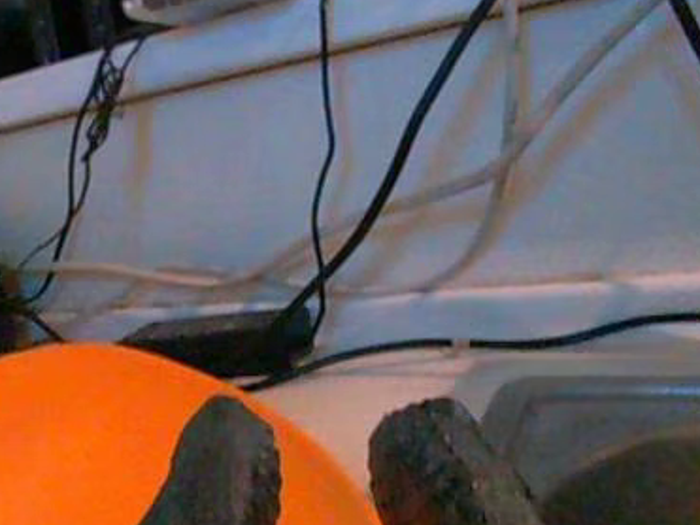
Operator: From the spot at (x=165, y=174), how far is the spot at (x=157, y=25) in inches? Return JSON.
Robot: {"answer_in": 4.1}
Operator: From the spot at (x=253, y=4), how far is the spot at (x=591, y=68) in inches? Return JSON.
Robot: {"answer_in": 8.3}
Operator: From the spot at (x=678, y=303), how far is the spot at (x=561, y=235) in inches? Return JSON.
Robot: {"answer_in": 2.8}
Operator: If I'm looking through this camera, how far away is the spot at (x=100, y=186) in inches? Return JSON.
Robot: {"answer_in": 22.5}
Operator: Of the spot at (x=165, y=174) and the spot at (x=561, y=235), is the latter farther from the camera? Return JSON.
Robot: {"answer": false}
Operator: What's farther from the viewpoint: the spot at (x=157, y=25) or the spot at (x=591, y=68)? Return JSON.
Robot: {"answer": "spot at (x=157, y=25)"}
